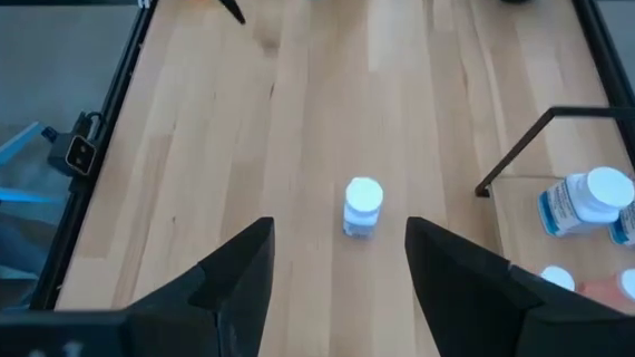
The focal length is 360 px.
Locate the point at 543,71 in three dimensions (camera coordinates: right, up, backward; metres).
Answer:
(0.338, 0.160, -0.546)

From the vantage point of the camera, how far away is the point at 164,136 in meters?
0.518

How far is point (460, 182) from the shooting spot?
476 millimetres

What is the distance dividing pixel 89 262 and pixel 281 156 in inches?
10.96

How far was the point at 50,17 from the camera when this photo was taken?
6.002 feet

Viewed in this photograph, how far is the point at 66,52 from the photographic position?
1.713 meters

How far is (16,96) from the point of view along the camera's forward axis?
1608mm

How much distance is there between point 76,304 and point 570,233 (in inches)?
22.15

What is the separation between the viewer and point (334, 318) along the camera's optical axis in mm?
412

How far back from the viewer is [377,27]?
1.948 feet

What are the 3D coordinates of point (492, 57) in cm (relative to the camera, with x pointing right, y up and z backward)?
(27.1, 18.7, -56.0)

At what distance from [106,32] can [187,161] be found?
1701 millimetres

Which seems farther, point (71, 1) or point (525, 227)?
point (71, 1)

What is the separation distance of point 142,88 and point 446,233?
58.0 cm

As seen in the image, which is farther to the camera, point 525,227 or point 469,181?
point 469,181

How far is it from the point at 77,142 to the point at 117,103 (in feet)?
0.351

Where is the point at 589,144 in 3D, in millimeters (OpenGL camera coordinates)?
(365, 46, -493)

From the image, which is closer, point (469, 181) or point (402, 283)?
point (402, 283)

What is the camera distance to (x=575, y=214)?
0.355 m

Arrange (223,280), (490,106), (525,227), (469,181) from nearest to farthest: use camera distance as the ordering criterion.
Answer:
(223,280), (525,227), (469,181), (490,106)

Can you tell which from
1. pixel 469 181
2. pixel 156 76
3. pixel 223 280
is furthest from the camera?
pixel 156 76

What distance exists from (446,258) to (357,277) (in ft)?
1.194

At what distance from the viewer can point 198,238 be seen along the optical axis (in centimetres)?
45.4
